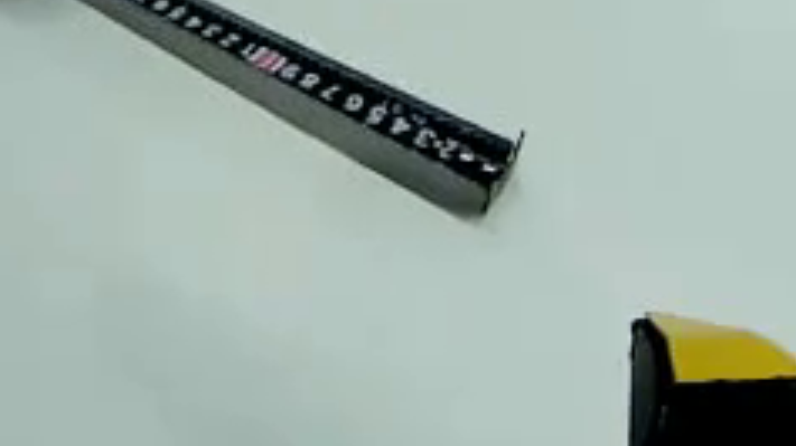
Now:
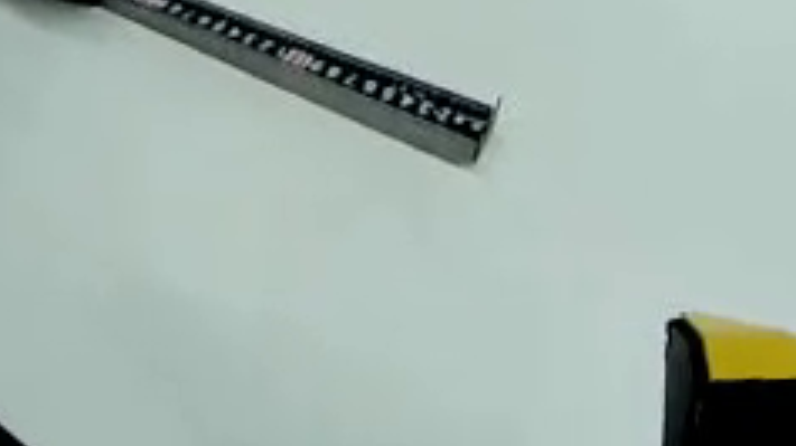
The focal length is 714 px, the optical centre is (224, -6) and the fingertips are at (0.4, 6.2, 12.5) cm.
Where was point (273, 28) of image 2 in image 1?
[239, 18]
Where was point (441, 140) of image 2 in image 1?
[441, 183]
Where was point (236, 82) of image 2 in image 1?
[196, 83]
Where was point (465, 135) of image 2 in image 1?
[472, 180]
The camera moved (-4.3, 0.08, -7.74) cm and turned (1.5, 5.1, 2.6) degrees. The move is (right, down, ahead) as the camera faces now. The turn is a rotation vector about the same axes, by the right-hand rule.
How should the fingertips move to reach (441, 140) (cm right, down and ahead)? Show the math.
Match in image 1: (441, 183)
Lens distortion: significant, but it mostly cancels in the depth
Without the rotation = (441, 183) rotated by (-1.5, -5.1, -2.6) degrees = (383, 190)
Disparity in x = 383 - 441 = -58 px
Pixels from centre = 383 - 224 = 159 px
Depth = (focal length × move right - pixels from centre × move ahead) / disparity = (714 × (-4.3) - 159 × (-7.74)) / (-58) = (-3070.2 - (-1230.66)) / (-58) = -1839.54 / (-58) = 31.7 cm
Right of the camera ≈ 10.1 cm
Down from the camera ≈ 6.8 cm
From the fingertips = (right, down, depth) - fingertips = (10.1, 6.8, 31.7) - (0.4, 6.2, 12.5) = (9.7, 0.6, 19.2) cm
Between the fingers? no
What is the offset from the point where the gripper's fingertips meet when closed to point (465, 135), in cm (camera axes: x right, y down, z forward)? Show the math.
Match in image 1: (472, 180)
Lens distortion: significant, but it mostly cancels in the depth
Without the rotation = (472, 180) rotated by (-1.5, -5.1, -2.6) degrees = (413, 185)
Disparity in x = 413 - 465 = -52 px
Pixels from centre = 413 - 224 = 189 px
Depth = (focal length × move right - pixels from centre × move ahead) / disparity = (714 × (-4.3) - 189 × (-7.74)) / (-52) = (-3070.2 - (-1462.86)) / (-52) = -1607.34 / (-52) = 30.9 cm
Right of the camera ≈ 11.0 cm
Down from the camera ≈ 6.5 cm
From the fingertips = (right, down, depth) - fingertips = (11.0, 6.5, 30.9) - (0.4, 6.2, 12.5) = (10.6, 0.3, 18.4) cm
Between the fingers? no
